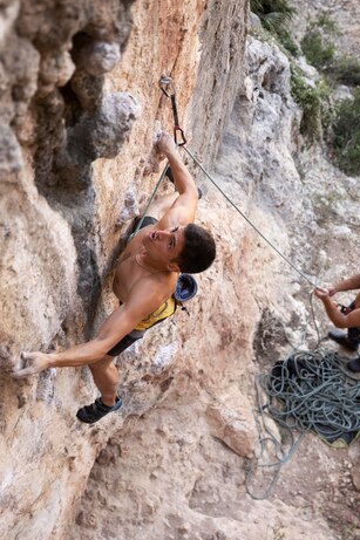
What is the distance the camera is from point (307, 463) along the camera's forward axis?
4928 millimetres

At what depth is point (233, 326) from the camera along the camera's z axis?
5205 millimetres

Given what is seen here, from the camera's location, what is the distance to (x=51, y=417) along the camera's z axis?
2.96 meters

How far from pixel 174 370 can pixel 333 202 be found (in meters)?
3.95

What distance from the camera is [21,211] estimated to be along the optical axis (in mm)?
2176

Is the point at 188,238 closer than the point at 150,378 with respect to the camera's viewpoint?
Yes

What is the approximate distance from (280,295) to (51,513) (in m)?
3.33

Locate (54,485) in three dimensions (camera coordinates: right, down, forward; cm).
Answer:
(-71, 122, 336)

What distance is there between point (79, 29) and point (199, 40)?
7.73 feet

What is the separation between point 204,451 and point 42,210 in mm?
2902

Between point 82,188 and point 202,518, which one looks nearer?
point 82,188

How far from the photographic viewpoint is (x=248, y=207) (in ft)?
19.3

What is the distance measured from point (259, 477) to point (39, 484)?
7.27ft

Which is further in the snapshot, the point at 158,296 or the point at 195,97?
the point at 195,97

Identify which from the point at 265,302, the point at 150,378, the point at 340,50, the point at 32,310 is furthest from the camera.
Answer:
the point at 340,50

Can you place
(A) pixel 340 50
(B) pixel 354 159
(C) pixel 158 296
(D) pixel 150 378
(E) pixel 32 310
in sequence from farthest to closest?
1. (A) pixel 340 50
2. (B) pixel 354 159
3. (D) pixel 150 378
4. (C) pixel 158 296
5. (E) pixel 32 310

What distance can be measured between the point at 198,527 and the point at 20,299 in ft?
8.35

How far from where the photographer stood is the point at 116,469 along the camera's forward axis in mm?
4226

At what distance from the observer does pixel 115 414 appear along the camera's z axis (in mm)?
3808

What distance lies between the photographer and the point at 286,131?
7.00m

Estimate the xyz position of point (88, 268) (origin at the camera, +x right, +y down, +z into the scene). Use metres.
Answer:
(-0.44, -0.01, 2.87)

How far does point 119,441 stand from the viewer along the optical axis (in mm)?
4275

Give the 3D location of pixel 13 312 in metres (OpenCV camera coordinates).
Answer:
(-0.63, 0.16, 2.27)
